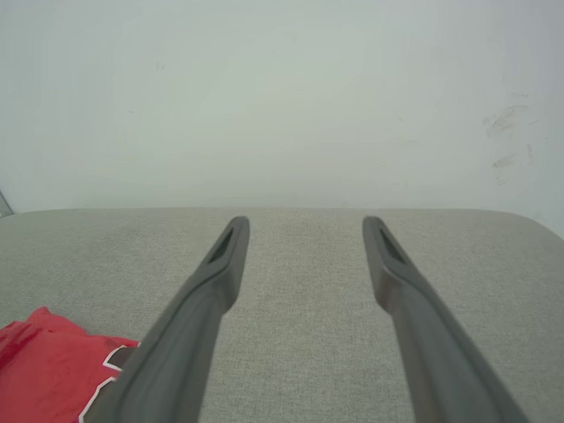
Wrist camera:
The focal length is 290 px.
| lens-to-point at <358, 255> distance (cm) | 38 |
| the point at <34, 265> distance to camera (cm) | 43 |
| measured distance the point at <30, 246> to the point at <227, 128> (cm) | 43 |
